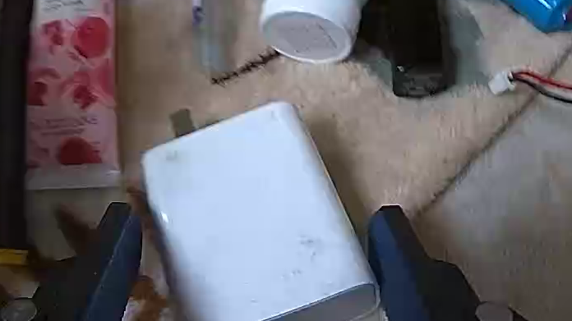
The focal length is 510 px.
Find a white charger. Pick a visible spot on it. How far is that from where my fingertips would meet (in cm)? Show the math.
Where the fingertips would meet: pixel (256, 235), depth ≈ 12.9 cm
White charger: pixel (265, 261), depth ≈ 10.9 cm
Ahead = object depth − fingertip depth = 10.9 − 12.9 = -2.0 cm
Right of the fingertips ≈ 0.2 cm
Down from the fingertips ≈ 0.0 cm
Total distance = √(ahead² + right² + down²) = √((-2.0)² + 0.2² + 0.0²) = 2.0 cm
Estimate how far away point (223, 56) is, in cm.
19.9
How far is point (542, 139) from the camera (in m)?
0.16
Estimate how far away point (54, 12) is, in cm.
18.9
